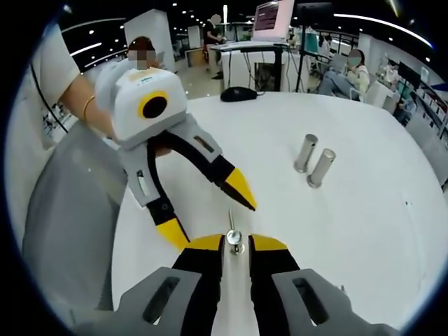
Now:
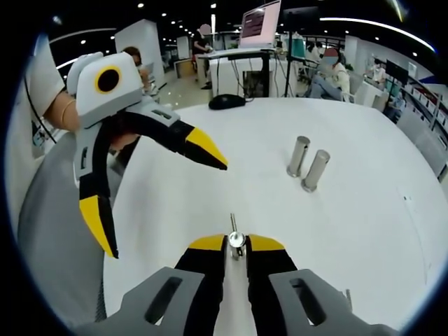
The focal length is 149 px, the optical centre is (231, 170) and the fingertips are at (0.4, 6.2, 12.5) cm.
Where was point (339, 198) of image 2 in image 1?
[342, 197]
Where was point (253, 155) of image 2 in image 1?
[262, 150]
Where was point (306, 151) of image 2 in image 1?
[314, 149]
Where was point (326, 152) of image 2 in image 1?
[332, 151]
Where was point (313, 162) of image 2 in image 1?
[319, 160]
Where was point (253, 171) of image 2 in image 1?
[261, 165]
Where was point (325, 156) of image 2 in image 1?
[331, 155]
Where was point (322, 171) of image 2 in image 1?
[327, 169]
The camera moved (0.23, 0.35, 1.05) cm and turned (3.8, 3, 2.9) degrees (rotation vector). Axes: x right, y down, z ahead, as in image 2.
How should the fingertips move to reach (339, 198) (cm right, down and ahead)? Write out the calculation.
Same point in image 1: (342, 197)
Lens distortion: too large to triangulate
Depth by eye: about 18.4 cm
Right of the camera: about 16.8 cm
Down from the camera: about 4.4 cm
From the fingertips = (right, down, depth) - fingertips = (16.8, 4.4, 18.4) - (0.4, 6.2, 12.5) = (16.4, -1.8, 5.9) cm
Between the fingers? no
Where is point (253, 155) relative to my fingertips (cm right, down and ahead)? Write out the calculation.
Same point in image 1: (262, 150)
Lens distortion: small
With the camera's turn undone = (262, 150) rotated by (-3.8, -3, -2.9) degrees = (253, 159)
Shift in y = 159 - 155 = 4 px, too small to triangulate
Depth by eye: about 25.9 cm
Right of the camera = (x - centre x) * depth / focal length = (253 - 231) * 25.9 / 149 = 3.8 cm
Down from the camera = (y - centre y) * depth / focal length = (155 - 170) * 25.9 / 149 = -2.6 cm
From the fingertips = (right, down, depth) - fingertips = (3.8, -2.6, 25.9) - (0.4, 6.2, 12.5) = (3.4, -8.8, 13.4) cm
Between the fingers? no
